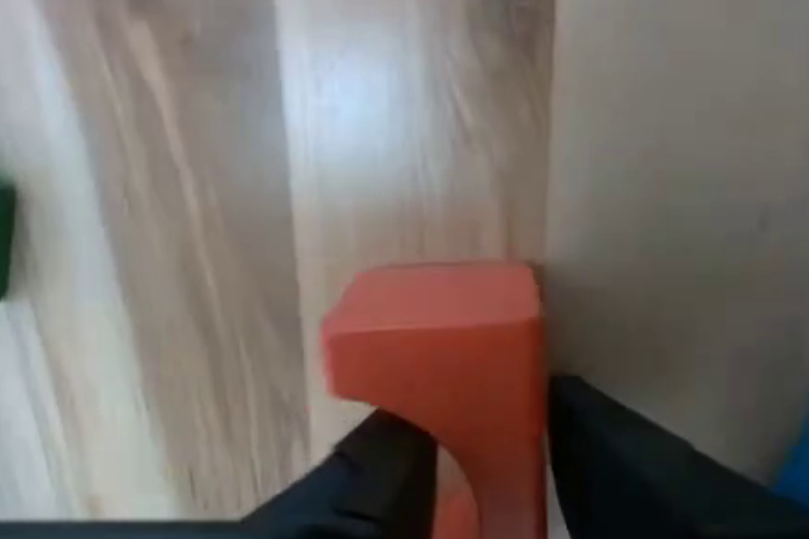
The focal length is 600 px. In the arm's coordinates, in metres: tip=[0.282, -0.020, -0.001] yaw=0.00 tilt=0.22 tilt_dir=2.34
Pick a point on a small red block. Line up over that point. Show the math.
Small red block: pixel (439, 339)
Where the gripper would land: (490, 404)
Error right in the image ≈ -0.005 m
Error up in the image ≈ 0.021 m
Image right, in the arm's axes = (cos(yaw), sin(yaw)) = (cos(0.00), sin(0.00)) = (1.000, 0.000)
Image up, in the arm's axes = (-sin(yaw), cos(yaw)) = (0.000, 1.000)
Move = error right * image right + error up * image up = -0.005 * (1.000, 0.000) + 0.021 * (0.000, 1.000) = (-0.005, 0.021) m
Goal = tip + move = (0.282, -0.020) + (-0.005, 0.021) = (0.277, 0.001) m
Distance to move = sqrt((-0.005)^2 + 0.021^2) = 0.022 m
Lined up before the move (within 0.02 m)? 0.022 >= 0.02, so no
